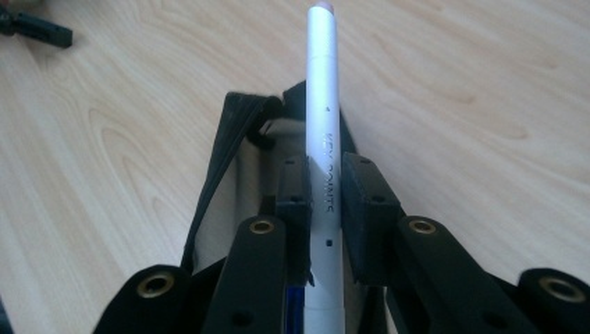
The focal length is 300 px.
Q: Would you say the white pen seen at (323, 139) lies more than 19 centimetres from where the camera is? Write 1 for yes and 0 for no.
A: 0
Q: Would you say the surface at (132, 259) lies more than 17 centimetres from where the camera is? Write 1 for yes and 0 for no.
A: 1
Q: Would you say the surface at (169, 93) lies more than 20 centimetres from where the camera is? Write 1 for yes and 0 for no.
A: 1
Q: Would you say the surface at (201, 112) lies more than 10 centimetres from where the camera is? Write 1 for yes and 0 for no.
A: 1
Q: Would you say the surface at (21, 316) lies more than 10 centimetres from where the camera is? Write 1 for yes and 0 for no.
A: 1
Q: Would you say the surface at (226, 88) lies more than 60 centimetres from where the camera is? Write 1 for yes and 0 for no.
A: 0
